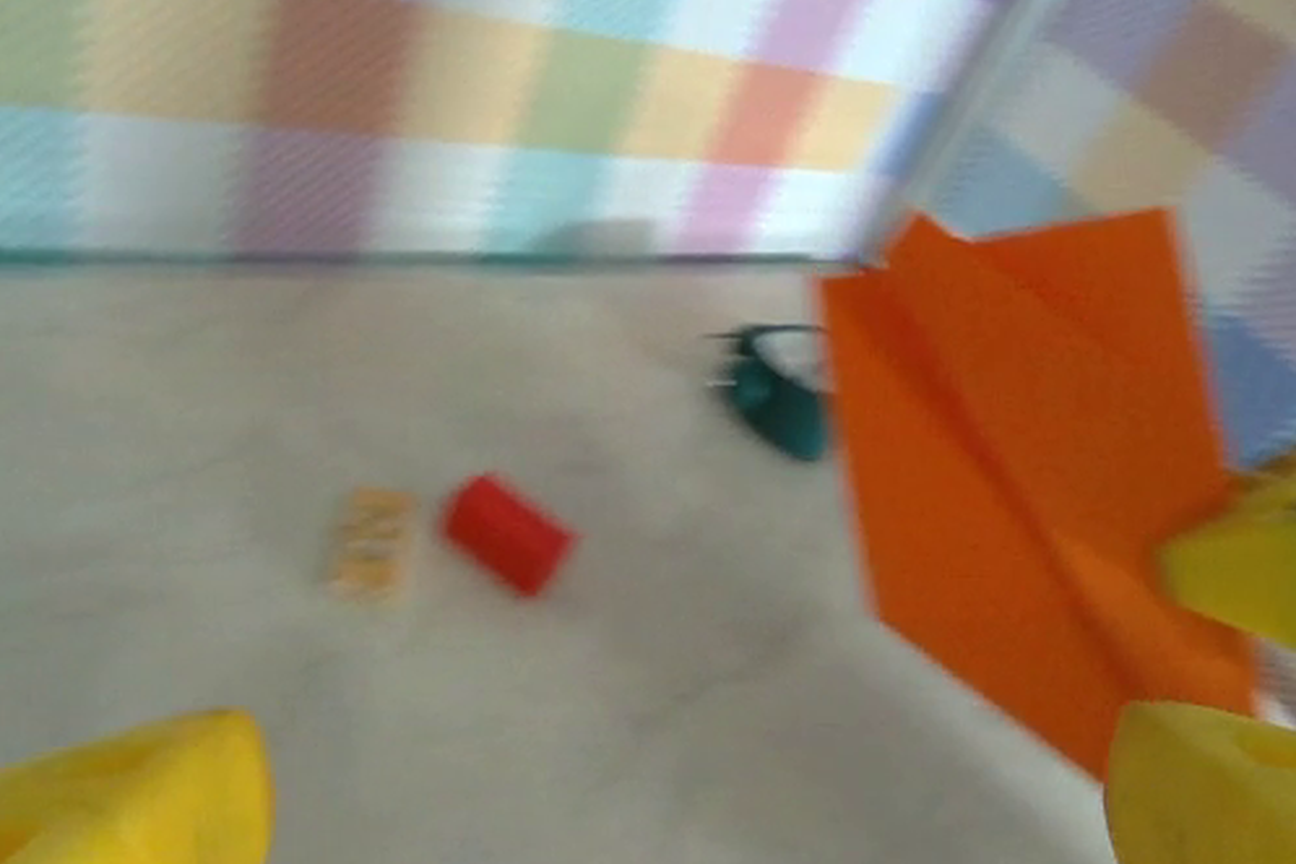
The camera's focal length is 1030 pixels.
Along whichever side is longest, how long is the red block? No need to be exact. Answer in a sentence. The estimate for the length of the red block is 6 centimeters.
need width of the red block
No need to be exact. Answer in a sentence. The span of the red block from edge to edge is 4 centimeters.
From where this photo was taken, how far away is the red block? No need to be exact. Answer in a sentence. The picture puts the red block at a depth of 49 centimeters.
